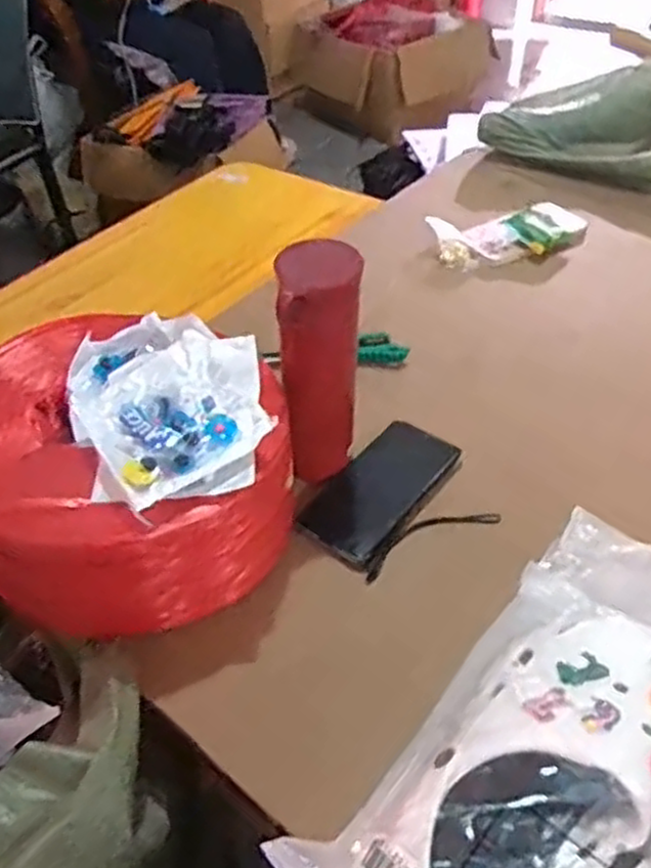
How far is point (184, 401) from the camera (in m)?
0.562
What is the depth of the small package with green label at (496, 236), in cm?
96.1
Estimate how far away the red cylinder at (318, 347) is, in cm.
63.7
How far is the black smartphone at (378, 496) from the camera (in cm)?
68.7
